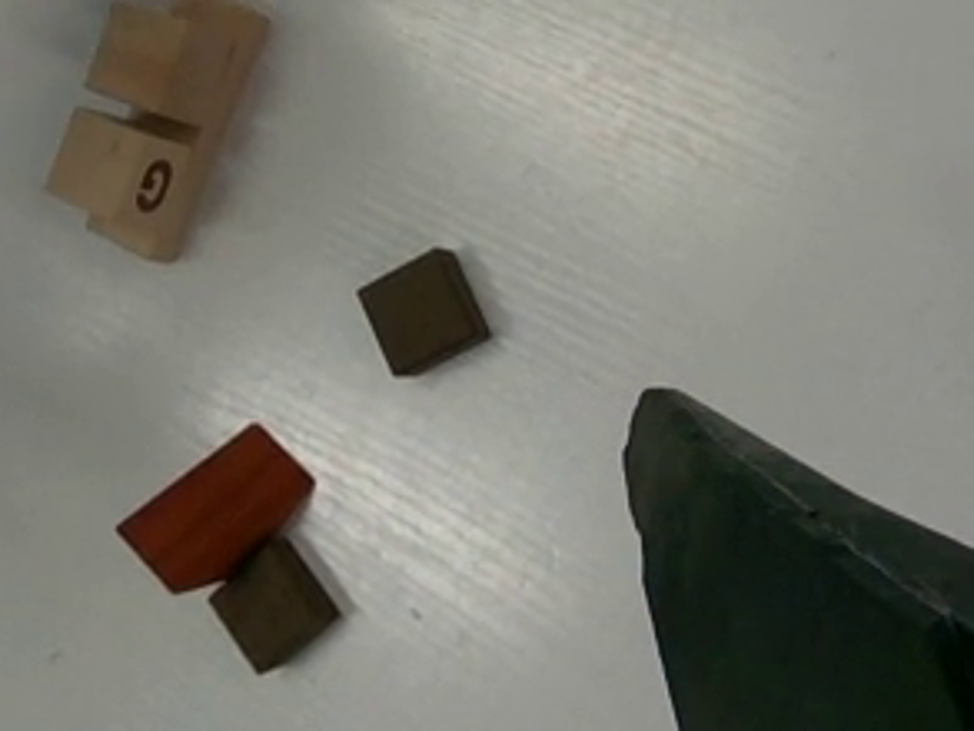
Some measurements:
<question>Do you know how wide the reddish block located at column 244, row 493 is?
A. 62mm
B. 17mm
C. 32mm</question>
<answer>C</answer>
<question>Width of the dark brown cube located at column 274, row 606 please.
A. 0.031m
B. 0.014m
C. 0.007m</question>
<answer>A</answer>
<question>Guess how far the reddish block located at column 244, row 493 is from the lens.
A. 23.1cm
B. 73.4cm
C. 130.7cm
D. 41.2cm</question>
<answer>D</answer>
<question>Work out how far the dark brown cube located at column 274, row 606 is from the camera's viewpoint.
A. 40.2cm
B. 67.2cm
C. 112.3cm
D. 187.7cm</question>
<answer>A</answer>
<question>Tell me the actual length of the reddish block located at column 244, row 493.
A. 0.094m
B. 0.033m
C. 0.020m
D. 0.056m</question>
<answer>D</answer>
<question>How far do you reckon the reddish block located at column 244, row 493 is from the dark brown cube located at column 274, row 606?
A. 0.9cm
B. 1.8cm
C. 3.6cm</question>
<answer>C</answer>
